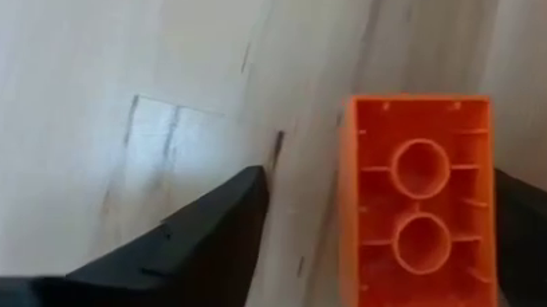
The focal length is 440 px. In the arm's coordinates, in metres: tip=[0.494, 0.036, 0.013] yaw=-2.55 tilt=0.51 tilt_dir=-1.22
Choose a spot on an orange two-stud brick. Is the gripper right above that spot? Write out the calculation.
Orange two-stud brick: at (421, 207)
Where the gripper would land: (367, 190)
Offset right in the picture: about 0.005 m
Offset up in the picture: about -0.002 m
Picture right, in the arm's axes = (cos(yaw), sin(yaw)) = (cos(-2.55), sin(-2.55)) = (-0.830, -0.558)
Picture up, in the arm's axes = (-sin(yaw), cos(yaw)) = (0.558, -0.830)
Move = offset right * picture right + offset up * picture up = 0.005 * (-0.830, -0.558) + (-0.002) * (0.558, -0.830) = (-0.005, -0.001) m
Goal = tip + move = (0.494, 0.036) + (-0.005, -0.001) = (0.489, 0.035) m
Distance to move = sqrt((-0.005)^2 + (-0.001)^2) = 0.005 m
Lined up (within 0.02 m)? 0.005 < 0.02, so yes
